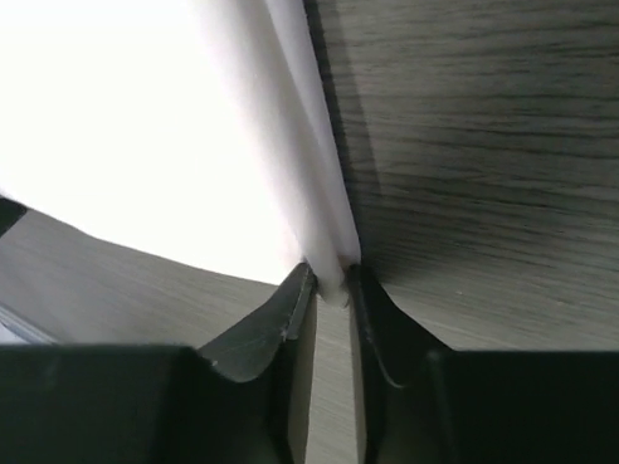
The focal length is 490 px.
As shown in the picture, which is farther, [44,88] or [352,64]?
[44,88]

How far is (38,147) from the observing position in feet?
0.756

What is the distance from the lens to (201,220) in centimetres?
18.3

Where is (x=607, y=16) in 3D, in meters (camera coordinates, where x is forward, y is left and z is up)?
(0.072, -0.046, 0.033)

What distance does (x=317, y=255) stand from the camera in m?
0.139

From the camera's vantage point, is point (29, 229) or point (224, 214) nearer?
point (224, 214)

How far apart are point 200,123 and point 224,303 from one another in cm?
10.9

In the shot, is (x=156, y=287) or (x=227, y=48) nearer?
(x=227, y=48)

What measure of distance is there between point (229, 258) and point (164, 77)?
0.076 metres

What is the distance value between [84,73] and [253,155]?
7.3 centimetres

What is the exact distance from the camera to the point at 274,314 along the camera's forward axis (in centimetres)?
10.2

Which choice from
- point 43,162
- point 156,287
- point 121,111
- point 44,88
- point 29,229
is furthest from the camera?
point 29,229

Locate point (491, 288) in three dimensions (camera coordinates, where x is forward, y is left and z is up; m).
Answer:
(0.123, -0.046, -0.014)

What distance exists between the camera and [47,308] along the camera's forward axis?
0.486 meters

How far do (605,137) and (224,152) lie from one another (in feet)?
0.322

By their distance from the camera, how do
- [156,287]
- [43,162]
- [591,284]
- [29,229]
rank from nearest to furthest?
[591,284] < [43,162] < [156,287] < [29,229]

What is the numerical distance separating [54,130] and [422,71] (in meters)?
0.169

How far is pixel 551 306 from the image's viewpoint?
11.5 centimetres

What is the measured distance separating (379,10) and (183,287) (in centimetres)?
18.5

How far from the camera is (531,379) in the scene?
0.033 m

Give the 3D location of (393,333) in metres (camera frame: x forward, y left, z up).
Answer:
(0.091, -0.015, -0.019)

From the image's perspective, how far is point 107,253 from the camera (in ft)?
0.919

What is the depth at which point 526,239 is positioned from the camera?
4.22 inches
